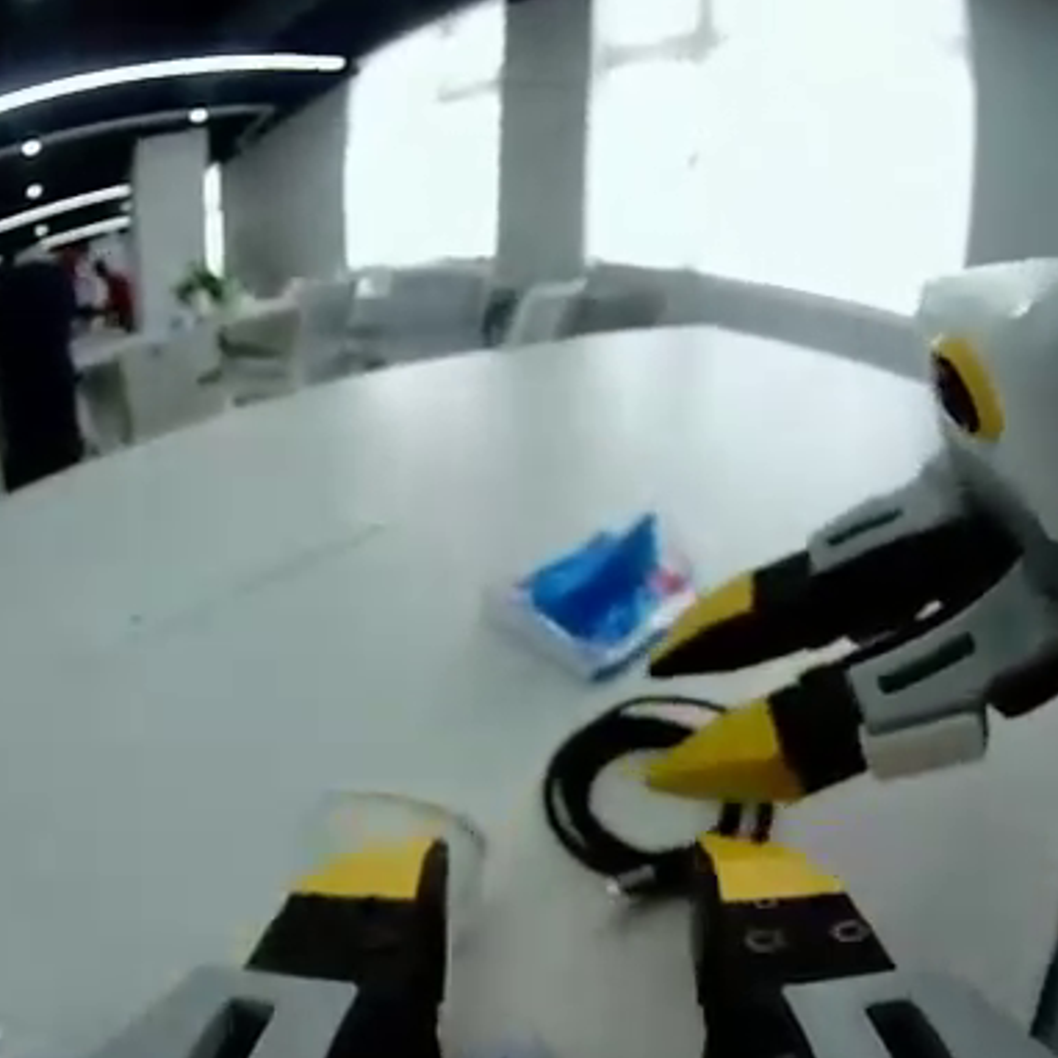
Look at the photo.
1. Could you tell me the width of the blue packet (inches)?
3.4
